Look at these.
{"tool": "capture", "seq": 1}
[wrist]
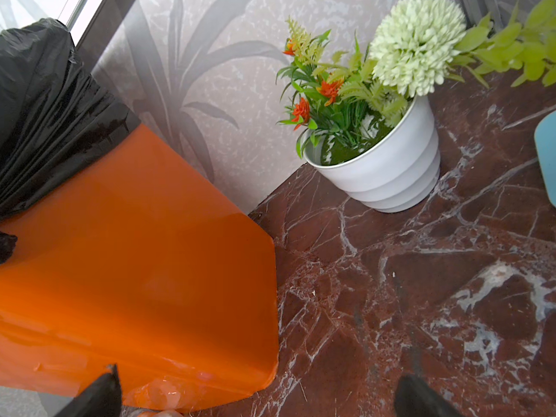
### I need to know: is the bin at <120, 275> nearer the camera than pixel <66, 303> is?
no

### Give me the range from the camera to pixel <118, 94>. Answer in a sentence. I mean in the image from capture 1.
Its depth is about 44.4 cm.

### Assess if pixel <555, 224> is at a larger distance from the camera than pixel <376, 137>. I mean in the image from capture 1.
no

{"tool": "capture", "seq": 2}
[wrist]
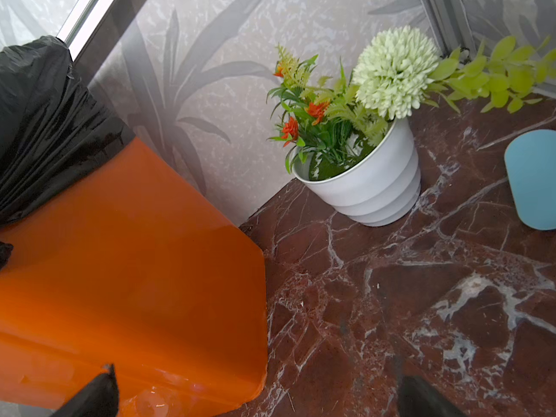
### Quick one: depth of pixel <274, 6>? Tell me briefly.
Around 43.5 cm.

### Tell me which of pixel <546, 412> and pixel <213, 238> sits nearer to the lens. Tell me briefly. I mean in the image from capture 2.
Going with pixel <546, 412>.

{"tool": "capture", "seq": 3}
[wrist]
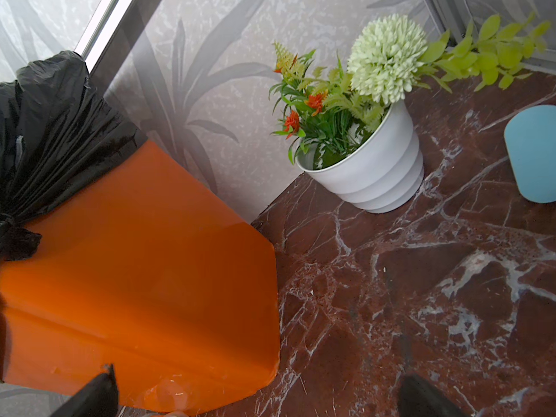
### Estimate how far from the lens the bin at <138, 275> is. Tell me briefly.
Roughly 26.3 cm.

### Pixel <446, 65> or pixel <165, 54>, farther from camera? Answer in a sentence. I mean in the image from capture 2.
I think pixel <165, 54>.

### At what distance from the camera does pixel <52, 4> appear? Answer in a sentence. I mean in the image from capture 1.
I'd say 37.1 cm.

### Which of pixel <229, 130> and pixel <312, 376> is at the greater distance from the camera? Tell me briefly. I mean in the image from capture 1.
pixel <229, 130>

